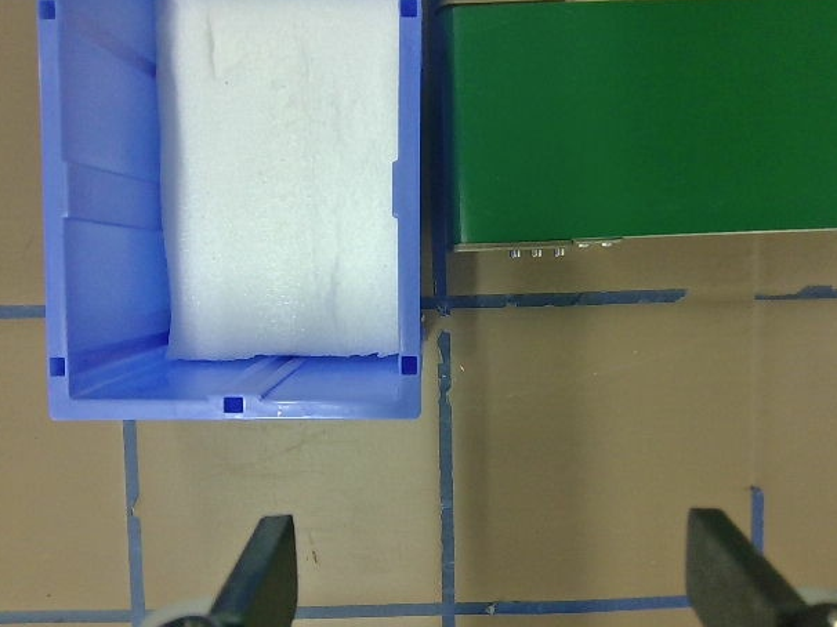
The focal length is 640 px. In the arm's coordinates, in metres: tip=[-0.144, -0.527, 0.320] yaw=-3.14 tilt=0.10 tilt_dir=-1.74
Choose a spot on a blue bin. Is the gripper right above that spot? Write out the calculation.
Blue bin: at (111, 372)
Where the gripper would land: (448, 369)
Error right in the picture ≈ -0.207 m
Error up in the picture ≈ 0.014 m
Picture right, in the arm's axes = (cos(yaw), sin(yaw)) = (cos(-3.14), sin(-3.14)) = (-1.000, -0.002)
Picture up, in the arm's axes = (-sin(yaw), cos(yaw)) = (0.002, -1.000)
Move = error right × picture right + error up × picture up = -0.207 × (-1.000, -0.002) + 0.014 × (0.002, -1.000) = (0.207, -0.014) m
New position = tip + move = (-0.144, -0.527) + (0.207, -0.014) = (0.063, -0.541) m
Distance to move = √(0.207² + (-0.014)²) = 0.207 m
Lined up (within 0.02 m)? 0.207 ≥ 0.02, so no
